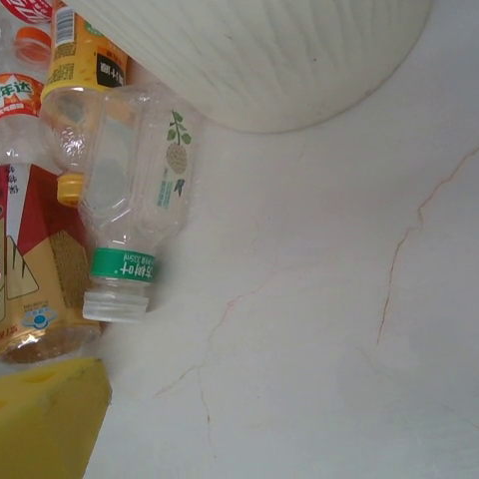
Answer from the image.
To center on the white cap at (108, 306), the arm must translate left.
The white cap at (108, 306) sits 9.9 inches from the camera.
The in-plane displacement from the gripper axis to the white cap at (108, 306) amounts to 4.9 inches left and 3.2 inches down.
